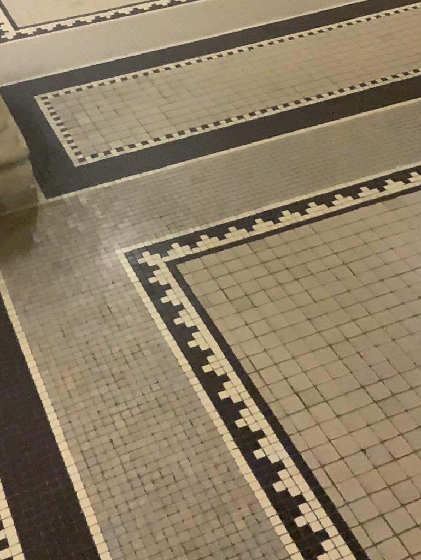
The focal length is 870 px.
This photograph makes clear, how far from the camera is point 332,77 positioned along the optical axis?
114 inches

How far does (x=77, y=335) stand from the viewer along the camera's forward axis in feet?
6.53

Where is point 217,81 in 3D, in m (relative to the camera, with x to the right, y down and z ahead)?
(0.02, -0.67, 2.90)

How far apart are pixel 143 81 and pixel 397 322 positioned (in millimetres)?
1358

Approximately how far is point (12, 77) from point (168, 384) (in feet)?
5.12

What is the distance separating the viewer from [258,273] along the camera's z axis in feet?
7.00

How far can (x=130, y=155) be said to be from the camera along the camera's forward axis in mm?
2565

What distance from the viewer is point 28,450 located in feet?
5.75

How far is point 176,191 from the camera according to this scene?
241 cm

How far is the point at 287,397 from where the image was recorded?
184cm

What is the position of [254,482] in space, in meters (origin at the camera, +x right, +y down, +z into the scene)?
(0.08, 0.38, 1.68)

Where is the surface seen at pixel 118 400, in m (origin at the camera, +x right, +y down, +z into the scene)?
(-0.19, 0.25, 1.84)

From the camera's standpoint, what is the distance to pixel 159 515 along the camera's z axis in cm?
164

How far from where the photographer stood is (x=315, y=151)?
2.56m
